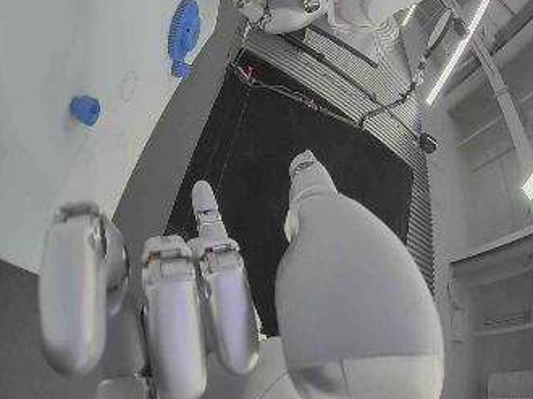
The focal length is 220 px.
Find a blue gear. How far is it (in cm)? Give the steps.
Pixel: (186, 26)
Edge pixels: (177, 61), (192, 1)
Size in pixels = √((192 − 177)² + (61 − 1)²) = 62 px
True size ≈ 5.9 cm
Depth = focal length × true size / size in pixels = 220 × 5.9 / 62 = 20.9 cm
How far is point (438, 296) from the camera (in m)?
1.459
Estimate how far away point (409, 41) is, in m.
2.739
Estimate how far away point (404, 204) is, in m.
1.293
